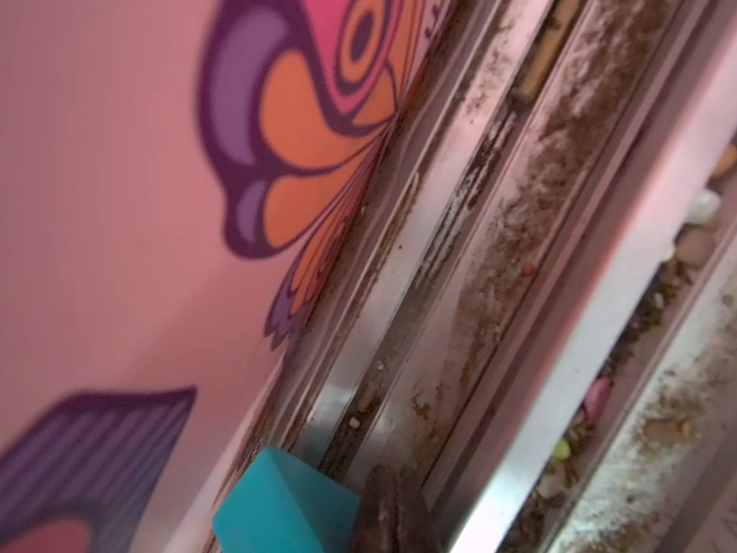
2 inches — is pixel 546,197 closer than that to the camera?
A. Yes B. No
B. No
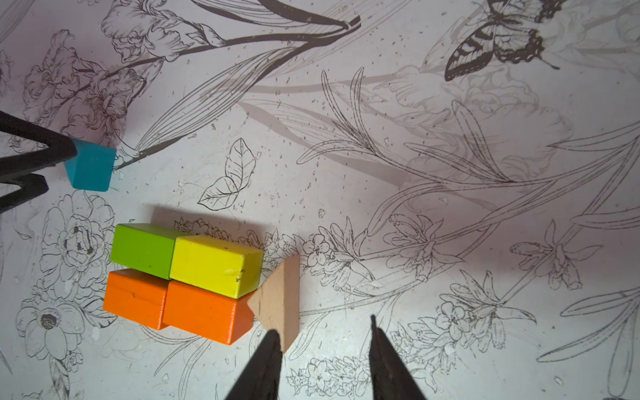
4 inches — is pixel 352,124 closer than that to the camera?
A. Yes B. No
B. No
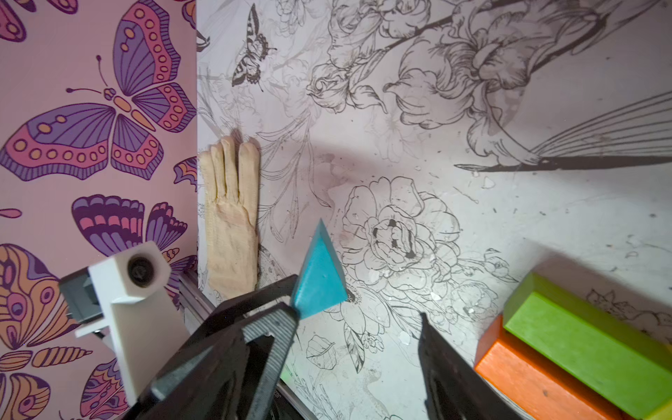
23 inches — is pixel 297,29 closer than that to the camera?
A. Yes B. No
A. Yes
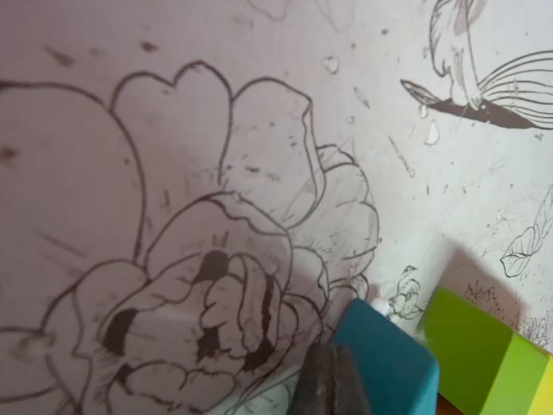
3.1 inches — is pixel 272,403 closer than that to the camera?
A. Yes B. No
B. No
